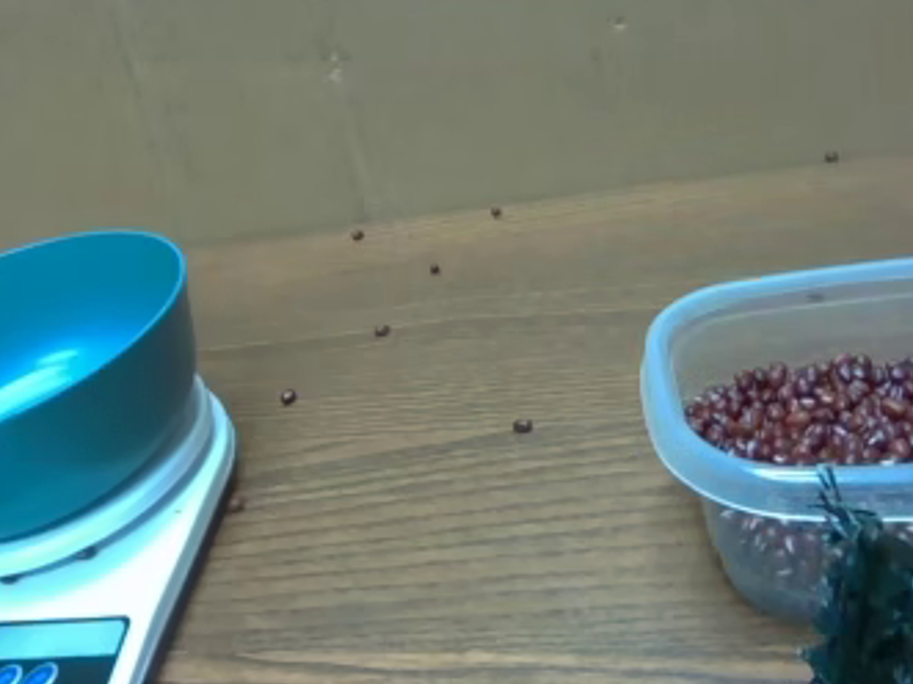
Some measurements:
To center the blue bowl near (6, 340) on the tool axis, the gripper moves 7.9 in left and 6.3 in down.
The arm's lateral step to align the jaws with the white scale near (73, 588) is 5.0 in left.
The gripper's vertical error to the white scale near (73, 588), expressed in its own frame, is 7.5 in down.
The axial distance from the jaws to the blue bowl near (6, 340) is 12.4 in.
